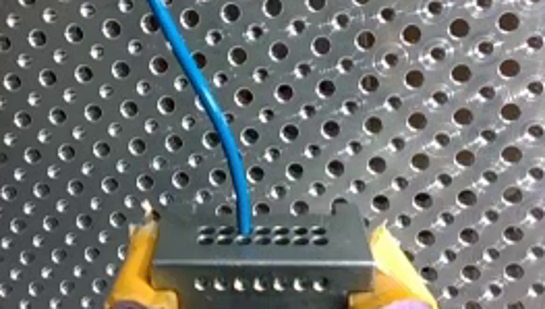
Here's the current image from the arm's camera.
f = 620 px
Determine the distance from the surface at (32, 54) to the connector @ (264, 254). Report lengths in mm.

~234mm

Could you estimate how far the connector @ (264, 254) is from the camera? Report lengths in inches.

4.9in or so.

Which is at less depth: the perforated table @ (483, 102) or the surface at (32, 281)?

The nearer one is the perforated table @ (483, 102).

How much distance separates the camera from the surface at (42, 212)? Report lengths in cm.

About 34.2cm from the camera.

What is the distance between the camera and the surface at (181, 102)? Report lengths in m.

About 0.308m from the camera.

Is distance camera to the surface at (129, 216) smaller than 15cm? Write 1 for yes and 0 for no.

0

